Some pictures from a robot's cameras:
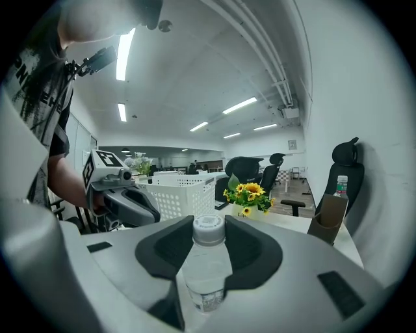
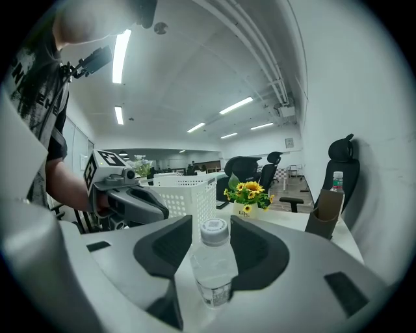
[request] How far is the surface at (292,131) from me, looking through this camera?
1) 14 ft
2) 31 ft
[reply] 1
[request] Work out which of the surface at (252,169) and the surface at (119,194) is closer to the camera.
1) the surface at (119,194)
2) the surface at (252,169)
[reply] 1
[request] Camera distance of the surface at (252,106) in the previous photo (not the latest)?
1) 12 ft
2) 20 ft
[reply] 1
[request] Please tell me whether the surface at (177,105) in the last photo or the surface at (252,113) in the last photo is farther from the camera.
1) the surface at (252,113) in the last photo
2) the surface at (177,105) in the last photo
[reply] 1
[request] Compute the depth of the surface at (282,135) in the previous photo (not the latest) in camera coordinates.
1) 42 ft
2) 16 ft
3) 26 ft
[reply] 2
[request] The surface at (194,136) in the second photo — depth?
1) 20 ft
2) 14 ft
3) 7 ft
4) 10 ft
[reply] 1
